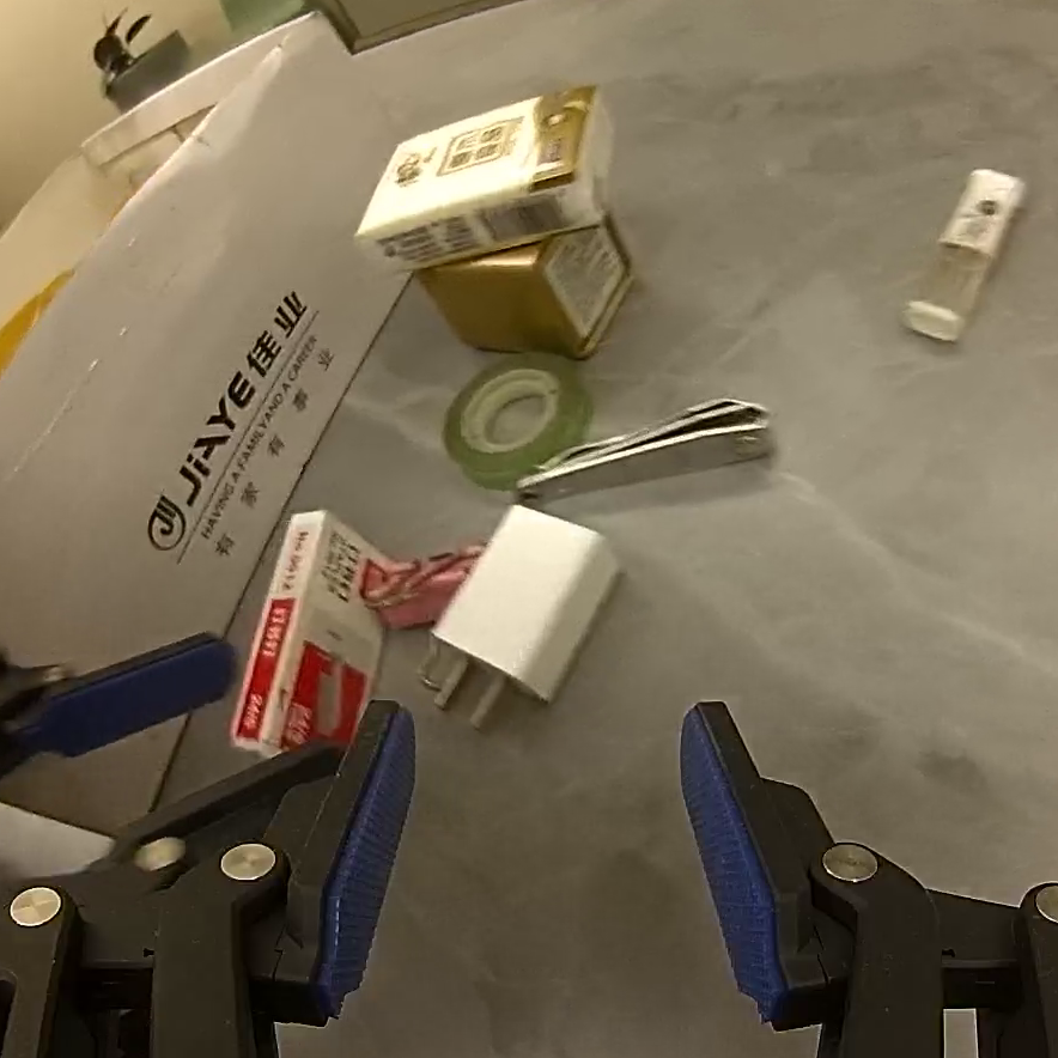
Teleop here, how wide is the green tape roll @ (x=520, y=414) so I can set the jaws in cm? about 4.8 cm
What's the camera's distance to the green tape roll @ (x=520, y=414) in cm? about 23.7 cm
